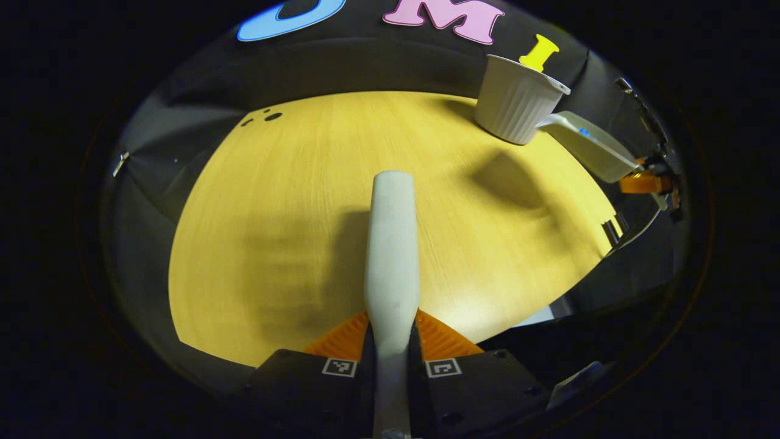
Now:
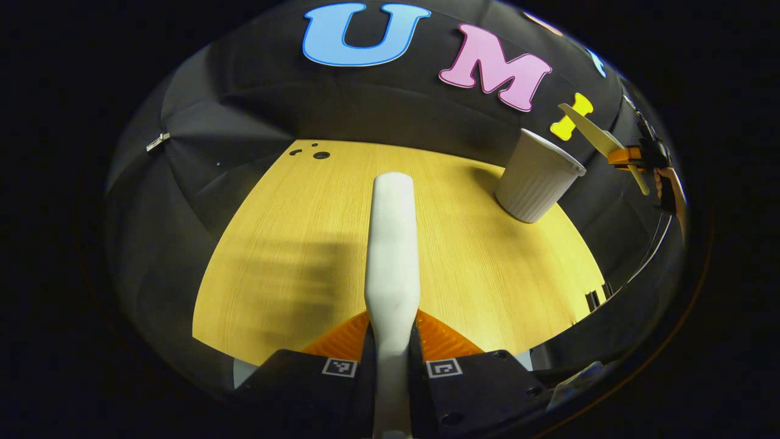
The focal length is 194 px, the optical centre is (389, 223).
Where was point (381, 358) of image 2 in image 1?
on the gripper
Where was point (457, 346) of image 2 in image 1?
on the gripper
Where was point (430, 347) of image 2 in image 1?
on the gripper
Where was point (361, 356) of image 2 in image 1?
on the gripper
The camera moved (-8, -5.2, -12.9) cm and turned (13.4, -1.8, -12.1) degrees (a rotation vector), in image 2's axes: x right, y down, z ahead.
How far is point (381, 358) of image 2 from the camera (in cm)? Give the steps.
In image 1: it moves with the camera, so can't triangulate
Depth ≈ 8.8 cm
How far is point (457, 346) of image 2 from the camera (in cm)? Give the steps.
In image 1: it moves with the camera, so can't triangulate
Depth ≈ 8.4 cm
